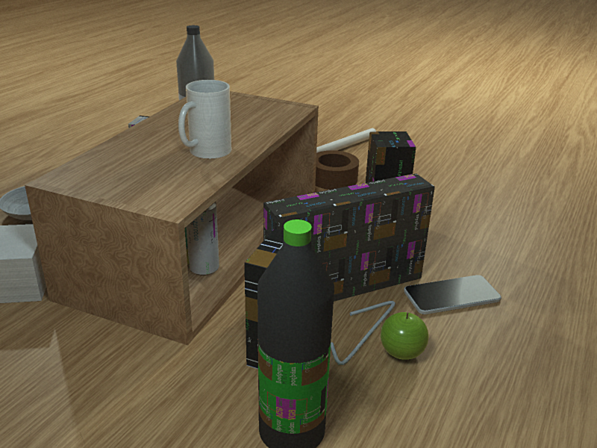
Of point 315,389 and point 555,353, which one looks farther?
point 555,353

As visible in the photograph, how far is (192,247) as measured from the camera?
42.74 inches

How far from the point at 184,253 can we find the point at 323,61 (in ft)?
5.271

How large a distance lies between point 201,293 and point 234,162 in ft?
0.746

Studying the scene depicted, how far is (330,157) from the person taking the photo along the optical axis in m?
1.508

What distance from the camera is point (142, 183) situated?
971 millimetres

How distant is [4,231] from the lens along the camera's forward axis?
108.7 cm

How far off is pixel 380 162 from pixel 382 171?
20 millimetres

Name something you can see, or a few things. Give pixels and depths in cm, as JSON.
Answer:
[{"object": "bottle", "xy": [294, 343], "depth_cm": 70.9}, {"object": "can", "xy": [204, 243], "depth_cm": 107.6}]

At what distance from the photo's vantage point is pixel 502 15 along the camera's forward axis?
314.3cm

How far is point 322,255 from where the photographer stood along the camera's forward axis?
3.352 feet

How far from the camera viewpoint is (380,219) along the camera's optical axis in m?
1.038

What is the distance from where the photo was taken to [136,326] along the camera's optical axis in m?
1.005

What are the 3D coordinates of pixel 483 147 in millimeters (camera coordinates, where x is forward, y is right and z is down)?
(1683, 494, -204)

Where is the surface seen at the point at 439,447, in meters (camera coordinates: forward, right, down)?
(0.819, 0.182, 0.289)

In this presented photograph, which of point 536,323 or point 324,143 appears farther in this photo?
point 324,143

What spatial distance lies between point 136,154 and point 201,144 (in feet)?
0.376

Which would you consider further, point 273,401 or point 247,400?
point 247,400
